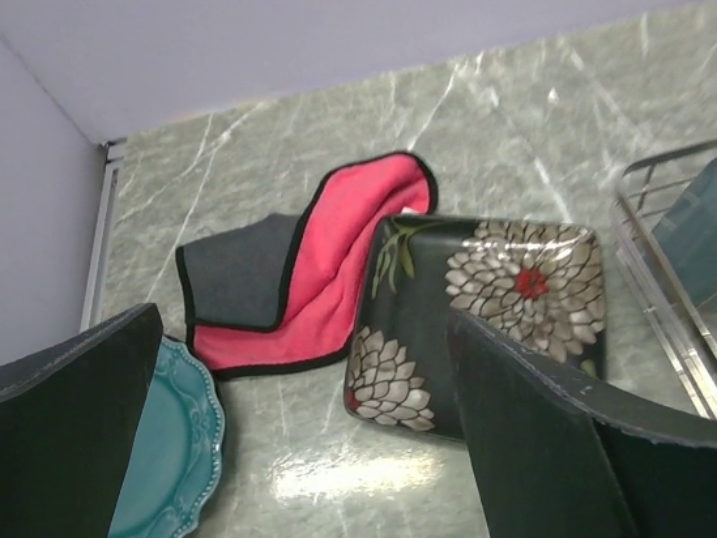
- The blue plate near column 174, row 469 should sit in the middle of the final image. Adding canvas is not allowed, only trimming: which side, right or left?
= right
- After spinning the image a full circle, would the square flowered plate near column 528, row 277 lie right or left of centre?
= right
